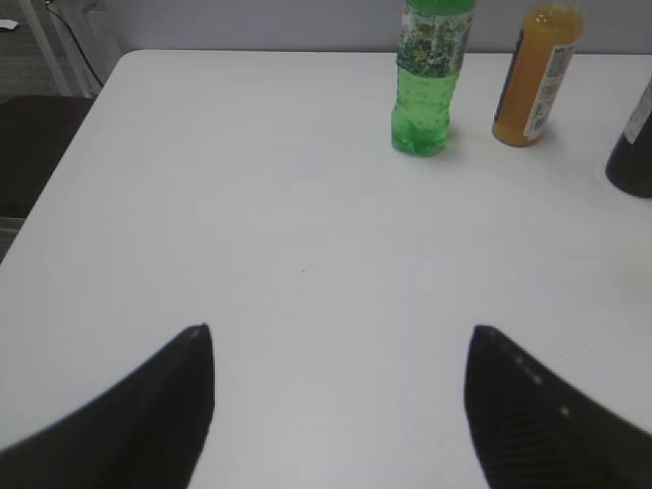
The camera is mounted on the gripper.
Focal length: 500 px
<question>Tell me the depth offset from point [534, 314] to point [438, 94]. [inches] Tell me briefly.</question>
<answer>Something like 3 in.</answer>
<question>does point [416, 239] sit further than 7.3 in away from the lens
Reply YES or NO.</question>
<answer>YES</answer>
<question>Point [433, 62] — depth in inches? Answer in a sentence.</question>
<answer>It's about 16 in away.</answer>
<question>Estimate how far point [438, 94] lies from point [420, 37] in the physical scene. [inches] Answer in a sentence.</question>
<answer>They're about 2 in apart.</answer>
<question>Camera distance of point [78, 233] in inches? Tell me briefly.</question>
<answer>Roughly 16 in from the viewpoint.</answer>
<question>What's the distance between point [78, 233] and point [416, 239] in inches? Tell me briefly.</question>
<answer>About 11 in, straight-line.</answer>
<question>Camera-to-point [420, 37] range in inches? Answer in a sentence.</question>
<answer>The depth is 16 in.</answer>
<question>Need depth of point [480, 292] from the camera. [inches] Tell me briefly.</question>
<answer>15 in from the camera.</answer>
